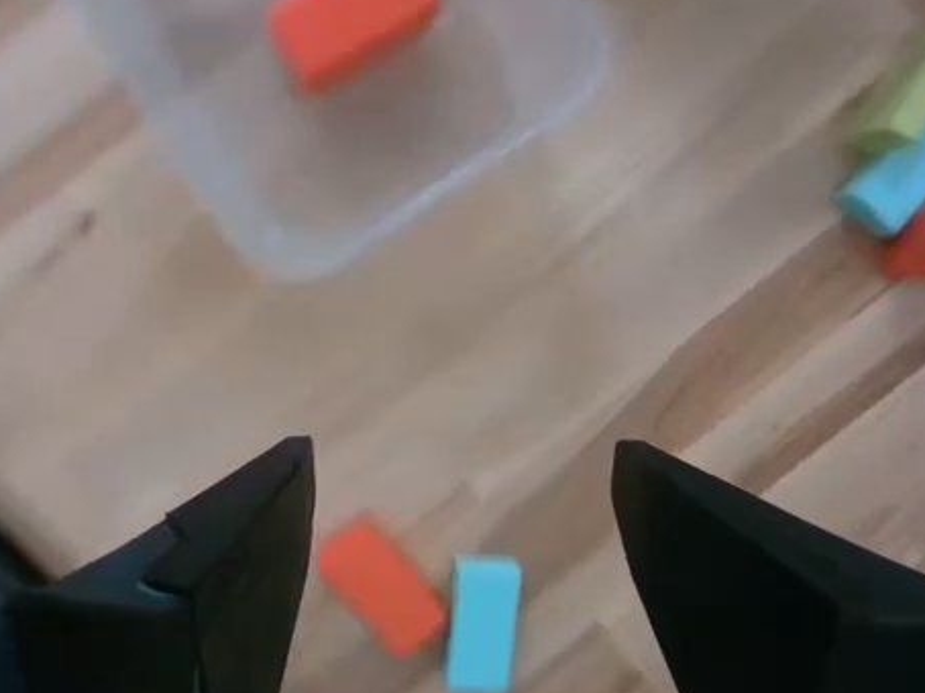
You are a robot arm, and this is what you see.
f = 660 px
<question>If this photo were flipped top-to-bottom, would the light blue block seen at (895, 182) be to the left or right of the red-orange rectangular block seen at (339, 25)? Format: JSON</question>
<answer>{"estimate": "right"}</answer>
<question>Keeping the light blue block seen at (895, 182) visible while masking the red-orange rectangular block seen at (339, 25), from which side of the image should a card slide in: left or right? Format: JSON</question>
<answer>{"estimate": "left"}</answer>
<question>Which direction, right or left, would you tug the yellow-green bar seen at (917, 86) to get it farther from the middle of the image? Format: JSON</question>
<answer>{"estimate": "right"}</answer>
